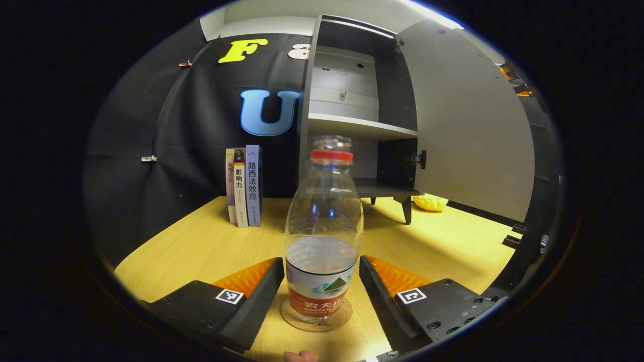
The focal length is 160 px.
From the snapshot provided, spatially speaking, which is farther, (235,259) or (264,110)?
(264,110)

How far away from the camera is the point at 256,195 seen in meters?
0.409

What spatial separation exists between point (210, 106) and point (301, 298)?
919mm

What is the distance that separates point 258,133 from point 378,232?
685 millimetres

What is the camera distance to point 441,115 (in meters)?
0.310

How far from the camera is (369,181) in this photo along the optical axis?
556mm

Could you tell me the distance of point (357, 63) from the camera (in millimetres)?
603

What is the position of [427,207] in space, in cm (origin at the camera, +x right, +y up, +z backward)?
(47.9, -12.5, -59.9)

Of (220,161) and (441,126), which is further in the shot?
(220,161)

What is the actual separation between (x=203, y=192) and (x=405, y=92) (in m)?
1.038

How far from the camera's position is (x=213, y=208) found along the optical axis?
515 millimetres

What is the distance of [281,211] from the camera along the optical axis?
56.8 centimetres

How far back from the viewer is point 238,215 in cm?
39.9

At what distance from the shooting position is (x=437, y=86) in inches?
11.39

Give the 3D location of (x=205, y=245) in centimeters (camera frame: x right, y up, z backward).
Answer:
(-27.0, -16.7, -27.8)

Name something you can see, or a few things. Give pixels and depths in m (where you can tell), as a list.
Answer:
- water bottle (323, 236)
- round cork coaster (317, 322)
- cabinet (352, 115)
- pale wooden table (202, 251): 0.252 m

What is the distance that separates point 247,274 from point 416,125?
57.8 centimetres

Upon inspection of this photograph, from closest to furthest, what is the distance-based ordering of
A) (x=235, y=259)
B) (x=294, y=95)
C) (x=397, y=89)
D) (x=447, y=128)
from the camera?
1. (x=235, y=259)
2. (x=447, y=128)
3. (x=397, y=89)
4. (x=294, y=95)
